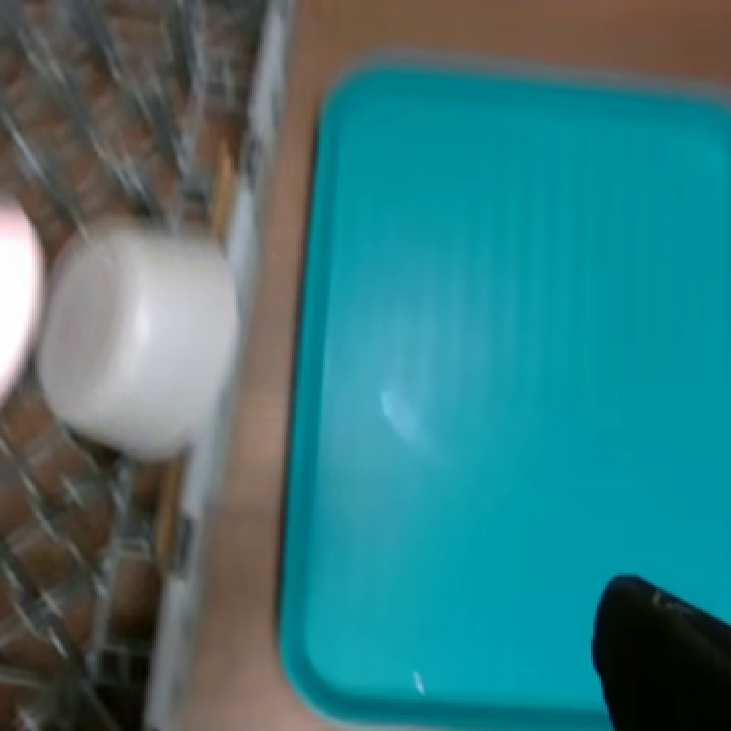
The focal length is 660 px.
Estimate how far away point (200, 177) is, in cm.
41.4
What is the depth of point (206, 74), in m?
0.421
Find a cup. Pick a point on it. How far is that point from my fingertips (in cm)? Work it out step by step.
Where the fingertips would meet: at (275, 600), depth ≈ 9.5 cm
Cup: at (143, 311), depth ≈ 28.1 cm
Ahead = object depth - fingertip depth = 28.1 - 9.5 = 18.6 cm
Right of the fingertips ≈ -5.8 cm
Down from the fingertips ≈ -5.7 cm
Straight-line distance = √(ahead² + right² + down²) = √(18.6² + (-5.8)² + (-5.7)²) = 20.3 cm
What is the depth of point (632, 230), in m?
0.438
